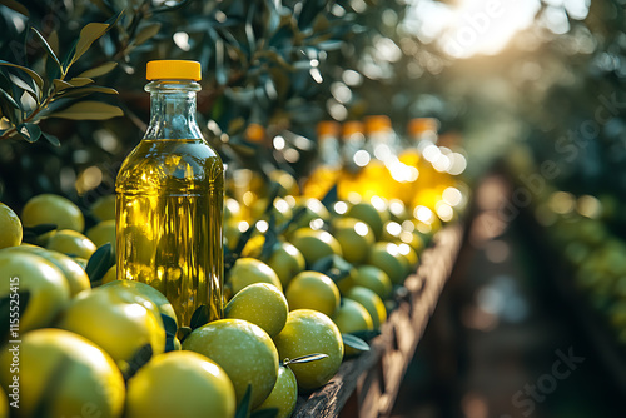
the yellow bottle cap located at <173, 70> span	4 centimeters.
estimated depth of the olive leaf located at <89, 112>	64 centimeters.
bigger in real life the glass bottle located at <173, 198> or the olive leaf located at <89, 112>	The glass bottle.
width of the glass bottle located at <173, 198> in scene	7 centimeters.
